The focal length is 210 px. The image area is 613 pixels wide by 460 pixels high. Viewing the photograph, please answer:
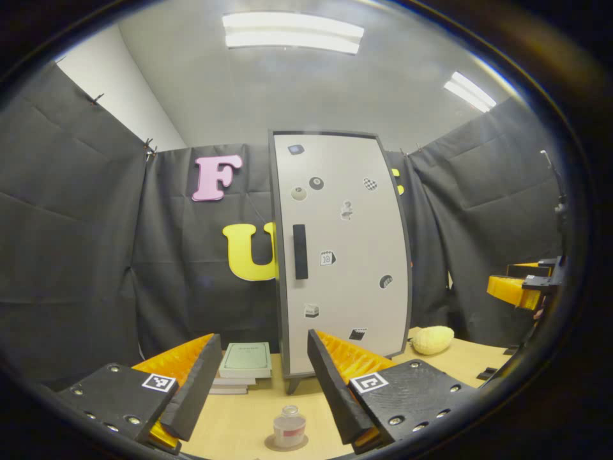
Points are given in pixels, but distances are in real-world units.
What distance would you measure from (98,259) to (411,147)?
2598 millimetres

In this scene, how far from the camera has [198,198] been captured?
30.63 inches

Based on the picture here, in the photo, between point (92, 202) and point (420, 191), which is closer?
point (92, 202)

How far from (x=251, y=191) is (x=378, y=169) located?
0.561 meters

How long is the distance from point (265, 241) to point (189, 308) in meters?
0.475

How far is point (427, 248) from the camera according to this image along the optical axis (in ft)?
2.690

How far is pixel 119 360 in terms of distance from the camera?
36.4 centimetres

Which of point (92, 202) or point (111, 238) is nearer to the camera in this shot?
point (92, 202)

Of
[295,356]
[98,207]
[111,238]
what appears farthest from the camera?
[111,238]

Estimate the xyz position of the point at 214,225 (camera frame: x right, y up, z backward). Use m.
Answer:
(-0.381, 0.024, -0.791)

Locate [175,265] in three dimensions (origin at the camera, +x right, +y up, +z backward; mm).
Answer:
(-543, -173, -719)

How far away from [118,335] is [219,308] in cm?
47.7

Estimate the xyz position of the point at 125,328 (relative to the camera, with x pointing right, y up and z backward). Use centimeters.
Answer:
(-69.8, -46.3, -48.2)

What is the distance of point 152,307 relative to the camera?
0.649 m

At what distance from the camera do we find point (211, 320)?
0.733m

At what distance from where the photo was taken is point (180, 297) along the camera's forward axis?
0.706 meters

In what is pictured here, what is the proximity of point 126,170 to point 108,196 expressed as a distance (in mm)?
200

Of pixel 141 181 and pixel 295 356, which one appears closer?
pixel 295 356

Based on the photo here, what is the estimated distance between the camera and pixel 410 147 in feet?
5.947

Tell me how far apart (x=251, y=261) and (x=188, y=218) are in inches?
13.59

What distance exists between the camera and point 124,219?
0.616 m

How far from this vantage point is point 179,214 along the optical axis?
2.437ft

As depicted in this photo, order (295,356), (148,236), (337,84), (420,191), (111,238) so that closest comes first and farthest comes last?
(295,356)
(111,238)
(148,236)
(420,191)
(337,84)
